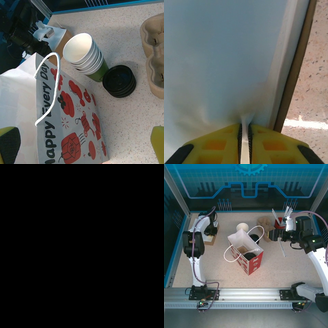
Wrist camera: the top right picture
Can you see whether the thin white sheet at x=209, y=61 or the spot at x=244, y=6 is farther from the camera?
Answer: Of the thin white sheet at x=209, y=61 and the spot at x=244, y=6, the more remote from the camera is the thin white sheet at x=209, y=61.
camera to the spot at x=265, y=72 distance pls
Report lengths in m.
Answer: In this image, the depth of the spot at x=265, y=72 is roughly 0.120 metres.
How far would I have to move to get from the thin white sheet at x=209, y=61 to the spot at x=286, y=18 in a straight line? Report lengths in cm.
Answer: The 3D distance between the thin white sheet at x=209, y=61 and the spot at x=286, y=18 comes to 7.7 centimetres.
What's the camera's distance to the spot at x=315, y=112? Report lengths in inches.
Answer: From where the picture was taken, the spot at x=315, y=112 is about 5.2 inches away.
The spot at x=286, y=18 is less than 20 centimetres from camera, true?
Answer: yep
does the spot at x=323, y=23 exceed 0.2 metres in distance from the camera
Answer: nope
